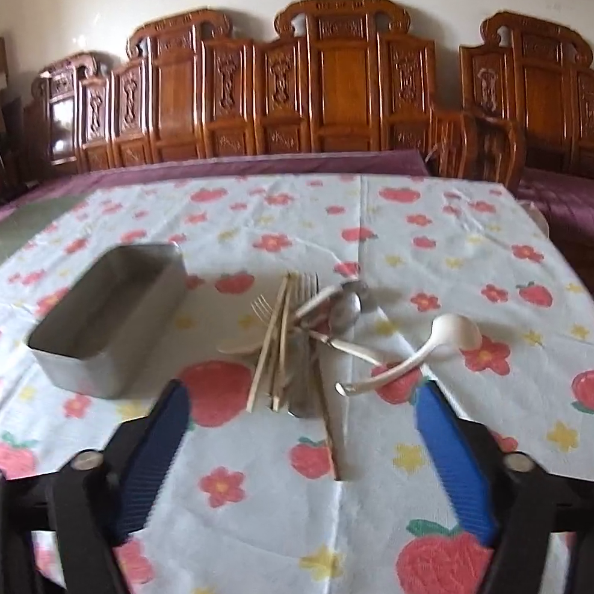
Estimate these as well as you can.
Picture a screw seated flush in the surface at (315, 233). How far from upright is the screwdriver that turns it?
0 degrees
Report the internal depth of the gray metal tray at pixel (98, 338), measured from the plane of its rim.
2.1 in
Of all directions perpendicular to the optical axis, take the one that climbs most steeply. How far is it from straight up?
36 degrees
